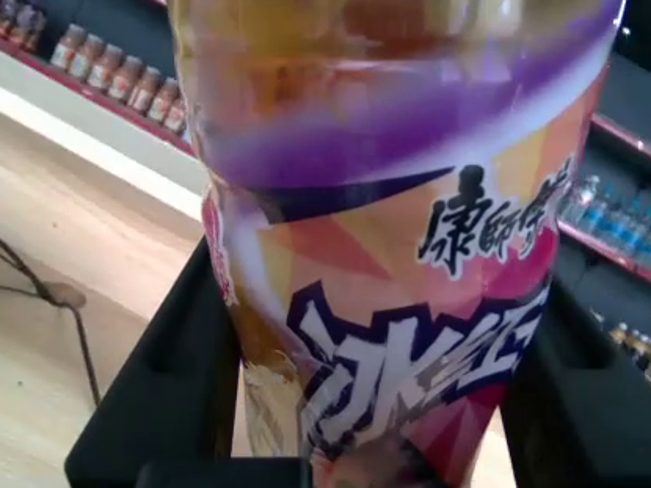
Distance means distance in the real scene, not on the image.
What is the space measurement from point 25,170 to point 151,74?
4.214ft

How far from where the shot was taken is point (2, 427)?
13.47 inches

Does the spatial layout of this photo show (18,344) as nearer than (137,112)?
Yes

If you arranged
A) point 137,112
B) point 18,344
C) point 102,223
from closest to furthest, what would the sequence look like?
point 18,344
point 102,223
point 137,112

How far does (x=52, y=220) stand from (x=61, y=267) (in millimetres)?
51

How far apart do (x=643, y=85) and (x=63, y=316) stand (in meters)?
2.292

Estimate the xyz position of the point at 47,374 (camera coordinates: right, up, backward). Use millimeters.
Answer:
(-222, -104, -406)

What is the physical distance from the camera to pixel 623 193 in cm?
192.9

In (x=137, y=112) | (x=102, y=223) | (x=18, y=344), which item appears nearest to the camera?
(x=18, y=344)

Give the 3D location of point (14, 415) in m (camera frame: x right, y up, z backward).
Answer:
(-0.218, -0.120, -0.356)

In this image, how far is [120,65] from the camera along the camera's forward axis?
5.473 feet

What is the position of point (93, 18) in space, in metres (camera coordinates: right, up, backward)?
(-0.782, 0.762, -1.697)

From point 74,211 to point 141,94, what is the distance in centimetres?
129.7

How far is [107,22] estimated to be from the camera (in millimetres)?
1702

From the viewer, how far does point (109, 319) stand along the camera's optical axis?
1.688 ft

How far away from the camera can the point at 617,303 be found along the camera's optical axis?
185.3 centimetres

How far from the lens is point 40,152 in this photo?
0.519m

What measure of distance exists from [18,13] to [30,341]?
1534 mm

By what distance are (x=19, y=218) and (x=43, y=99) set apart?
168 millimetres

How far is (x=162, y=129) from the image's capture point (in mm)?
1713

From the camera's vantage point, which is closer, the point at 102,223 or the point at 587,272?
the point at 102,223

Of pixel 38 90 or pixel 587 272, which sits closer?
pixel 38 90

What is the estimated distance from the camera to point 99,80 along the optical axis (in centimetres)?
166.0
